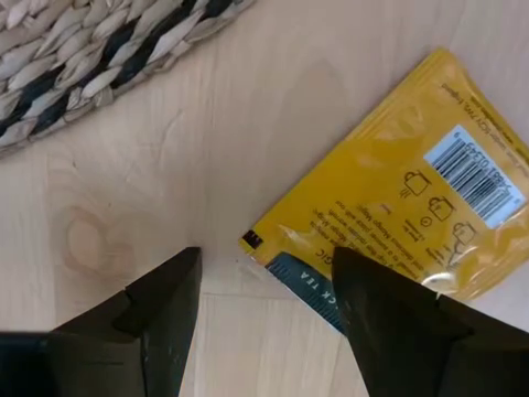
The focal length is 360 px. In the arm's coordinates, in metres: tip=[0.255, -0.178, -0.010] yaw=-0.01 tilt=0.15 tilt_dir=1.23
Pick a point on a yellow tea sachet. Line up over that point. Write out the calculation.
Yellow tea sachet: at (409, 210)
Spot straight below the gripper: (256, 263)
Offset right in the image ~ 0.045 m
Offset up in the image ~ 0.016 m
Image right, in the arm's axes = (cos(yaw), sin(yaw)) = (cos(-0.01), sin(-0.01)) = (1.000, -0.010)
Image up, in the arm's axes = (-sin(yaw), cos(yaw)) = (0.010, 1.000)
Move = offset right * image right + offset up * image up = 0.045 * (1.000, -0.010) + 0.016 * (0.010, 1.000) = (0.045, 0.016) m
New position = tip + move = (0.255, -0.178) + (0.045, 0.016) = (0.300, -0.162) m
Length of the move = sqrt(0.045**2 + 0.016**2) = 0.048 m
Lined up already (within 0.02 m)? 0.048 >= 0.02, so no
